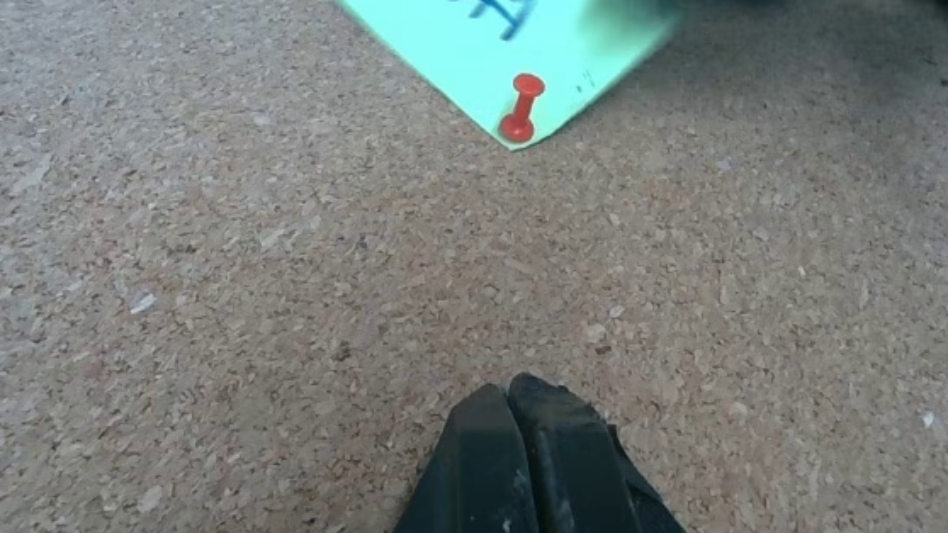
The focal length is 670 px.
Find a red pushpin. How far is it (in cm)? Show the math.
Location: (520, 106)
Endpoints: (512, 142), (534, 76)
Size in the image = sqrt((534 - 512)^2 + (142 - 76)^2) = 70 px
Physical size: about 1.4 cm
Distance from the camera = focal length * physical size / size in the image = 670 * 1.4 / 70 = 13.4 cm
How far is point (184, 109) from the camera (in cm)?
14.4
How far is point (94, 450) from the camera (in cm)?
9.7
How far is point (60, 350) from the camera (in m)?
0.106
